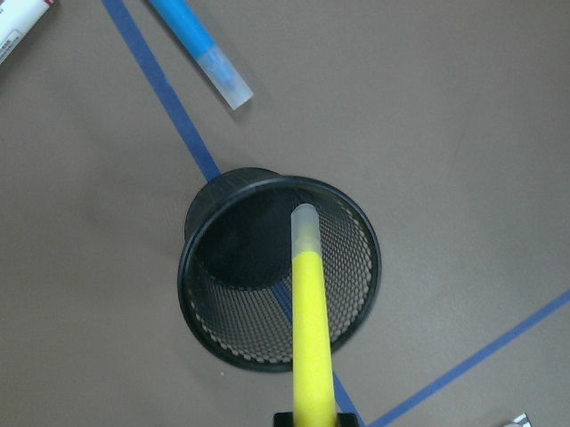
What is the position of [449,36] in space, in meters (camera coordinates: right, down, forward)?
(0.110, -0.119, 0.276)

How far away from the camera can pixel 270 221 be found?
26.0 centimetres

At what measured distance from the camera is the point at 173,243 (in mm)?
258

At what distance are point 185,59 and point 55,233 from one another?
0.13 meters

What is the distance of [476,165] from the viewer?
0.981 feet

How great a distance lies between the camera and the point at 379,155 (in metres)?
0.28

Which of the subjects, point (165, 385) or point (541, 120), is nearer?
point (165, 385)

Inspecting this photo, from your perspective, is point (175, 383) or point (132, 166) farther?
point (175, 383)

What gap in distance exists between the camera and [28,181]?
0.23m

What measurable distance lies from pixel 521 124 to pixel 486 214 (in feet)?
0.23

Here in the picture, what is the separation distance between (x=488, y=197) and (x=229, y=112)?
19.9 centimetres

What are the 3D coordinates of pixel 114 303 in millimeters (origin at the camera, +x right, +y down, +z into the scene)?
(-106, 55, 256)

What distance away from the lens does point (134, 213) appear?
24.9 cm

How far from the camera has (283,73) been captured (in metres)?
0.26

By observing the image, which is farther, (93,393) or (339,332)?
(93,393)

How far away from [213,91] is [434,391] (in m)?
0.28

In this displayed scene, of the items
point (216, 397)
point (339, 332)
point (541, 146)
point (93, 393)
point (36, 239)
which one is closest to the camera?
point (339, 332)

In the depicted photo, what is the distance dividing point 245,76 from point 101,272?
148 mm

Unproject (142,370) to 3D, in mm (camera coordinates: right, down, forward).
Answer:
(-93, 101, 269)

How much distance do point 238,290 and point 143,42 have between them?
15.7cm

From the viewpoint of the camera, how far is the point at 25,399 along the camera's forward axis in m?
0.26

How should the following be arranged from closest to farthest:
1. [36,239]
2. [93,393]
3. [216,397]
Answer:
[36,239] → [93,393] → [216,397]

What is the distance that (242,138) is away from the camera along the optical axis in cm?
25.6
